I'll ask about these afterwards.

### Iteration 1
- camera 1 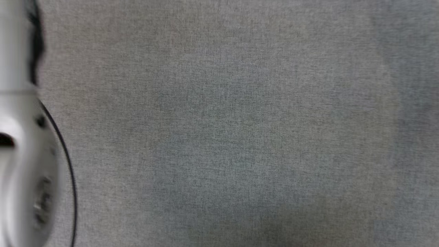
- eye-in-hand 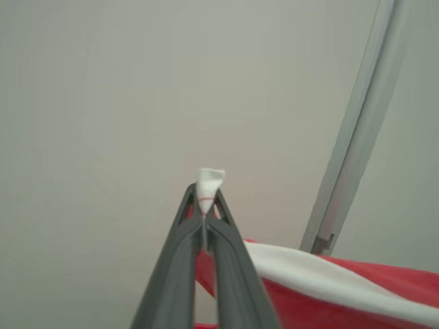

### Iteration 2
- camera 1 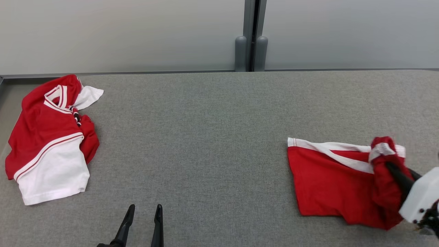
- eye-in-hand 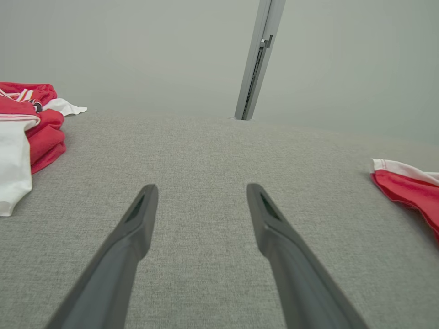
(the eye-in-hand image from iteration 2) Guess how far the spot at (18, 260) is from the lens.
The estimated depth of the spot at (18, 260) from the camera is 15.0 centimetres.
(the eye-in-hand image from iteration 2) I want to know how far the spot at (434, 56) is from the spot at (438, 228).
The distance of the spot at (434, 56) from the spot at (438, 228) is about 81.4 centimetres.
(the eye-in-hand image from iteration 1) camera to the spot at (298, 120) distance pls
Relative to the camera, the spot at (298, 120) sits at a depth of 34.0 centimetres.
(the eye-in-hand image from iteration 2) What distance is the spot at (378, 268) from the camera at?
The camera sees the spot at (378, 268) at a depth of 20.4 centimetres.
